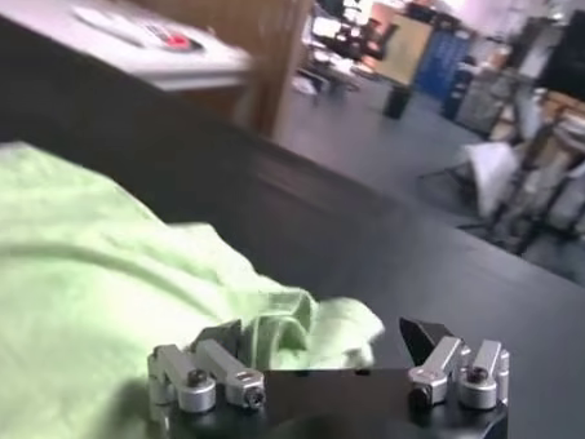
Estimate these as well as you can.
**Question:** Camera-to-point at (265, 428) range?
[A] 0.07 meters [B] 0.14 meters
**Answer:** B

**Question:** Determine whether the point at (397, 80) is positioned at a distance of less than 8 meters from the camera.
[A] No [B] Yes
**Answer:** B

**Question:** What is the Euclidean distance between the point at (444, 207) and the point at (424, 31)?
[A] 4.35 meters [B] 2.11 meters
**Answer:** A

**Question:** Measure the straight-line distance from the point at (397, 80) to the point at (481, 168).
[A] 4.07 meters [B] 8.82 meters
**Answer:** A

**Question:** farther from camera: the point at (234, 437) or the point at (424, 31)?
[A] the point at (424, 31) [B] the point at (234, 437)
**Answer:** A

